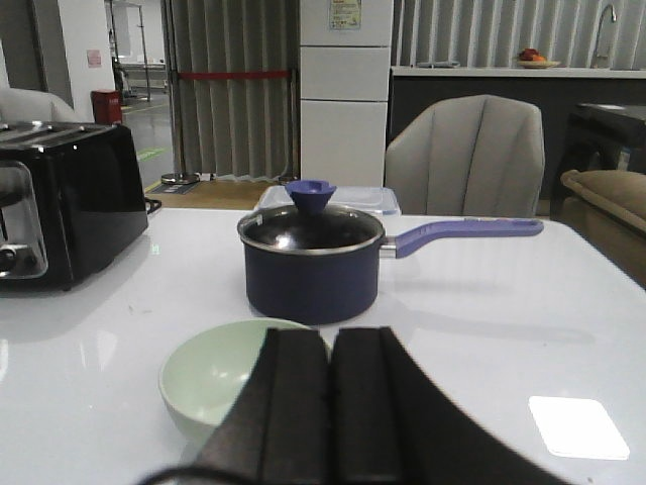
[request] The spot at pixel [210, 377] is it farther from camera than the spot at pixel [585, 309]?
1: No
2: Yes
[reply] 1
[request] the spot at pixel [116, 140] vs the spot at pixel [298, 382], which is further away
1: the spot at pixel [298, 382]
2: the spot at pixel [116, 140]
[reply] 2
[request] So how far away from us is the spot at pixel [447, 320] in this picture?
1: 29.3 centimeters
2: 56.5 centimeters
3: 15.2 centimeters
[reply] 2
